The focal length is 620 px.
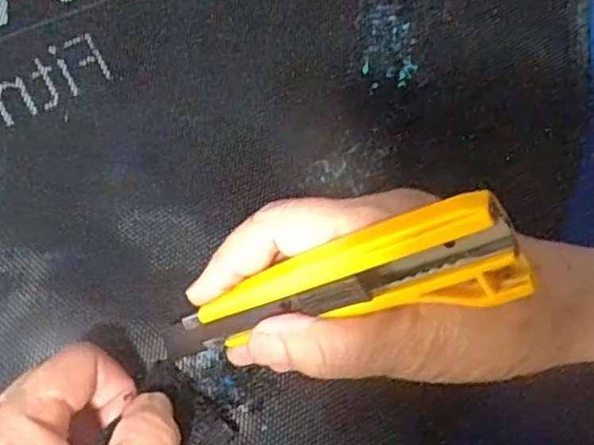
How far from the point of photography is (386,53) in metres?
0.34

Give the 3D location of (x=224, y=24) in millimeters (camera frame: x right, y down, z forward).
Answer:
(-40, -110, 345)

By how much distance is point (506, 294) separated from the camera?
206mm

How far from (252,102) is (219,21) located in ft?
0.17

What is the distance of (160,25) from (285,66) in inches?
2.88

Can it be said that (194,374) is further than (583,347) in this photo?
Yes

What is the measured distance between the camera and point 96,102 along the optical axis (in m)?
0.33

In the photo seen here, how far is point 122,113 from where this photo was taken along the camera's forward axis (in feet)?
1.08

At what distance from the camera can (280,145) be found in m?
0.32

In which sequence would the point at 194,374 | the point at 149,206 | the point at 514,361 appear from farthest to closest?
the point at 149,206
the point at 194,374
the point at 514,361

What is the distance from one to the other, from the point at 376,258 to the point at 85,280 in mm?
158

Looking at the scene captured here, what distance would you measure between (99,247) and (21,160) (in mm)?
63

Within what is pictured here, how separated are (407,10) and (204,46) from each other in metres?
0.12

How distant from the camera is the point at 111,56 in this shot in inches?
13.21

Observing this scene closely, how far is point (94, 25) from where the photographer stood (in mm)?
339

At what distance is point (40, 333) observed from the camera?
293 millimetres

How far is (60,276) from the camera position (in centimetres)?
30.3

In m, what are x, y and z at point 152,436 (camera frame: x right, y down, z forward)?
(-0.055, 0.081, 0.236)

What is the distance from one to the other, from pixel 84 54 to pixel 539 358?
0.27 meters

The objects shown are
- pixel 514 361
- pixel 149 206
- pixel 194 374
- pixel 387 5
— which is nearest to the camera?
pixel 514 361

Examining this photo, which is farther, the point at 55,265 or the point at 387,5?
the point at 387,5

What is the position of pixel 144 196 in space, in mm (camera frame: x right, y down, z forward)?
(-77, -13, 315)
